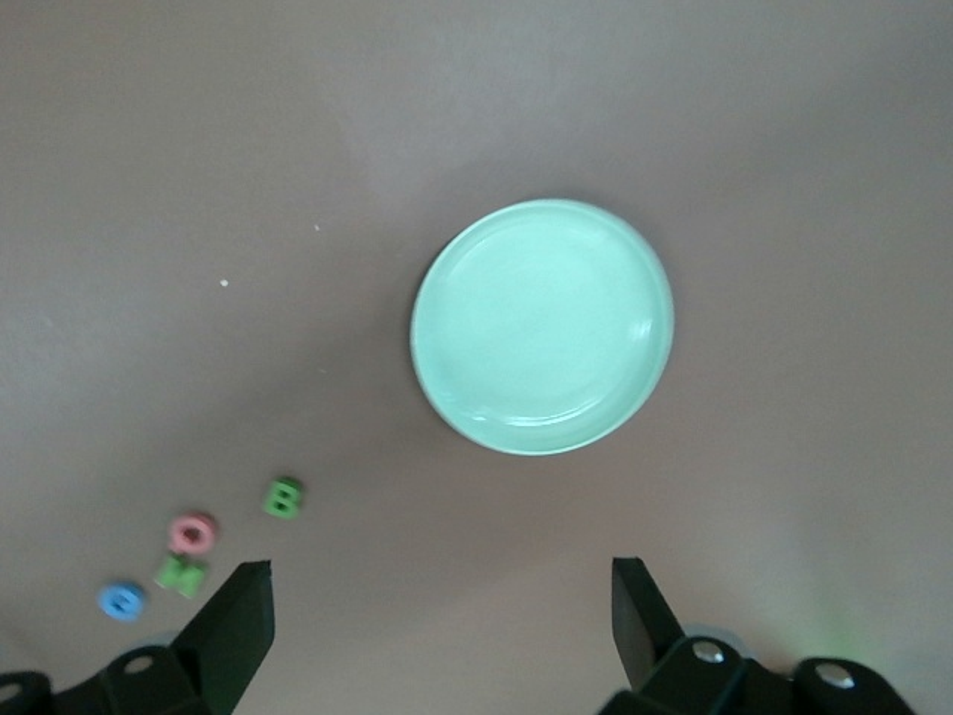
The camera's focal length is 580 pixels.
How far away is the mint green plate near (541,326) from the hand's fingertips?
~310 mm.
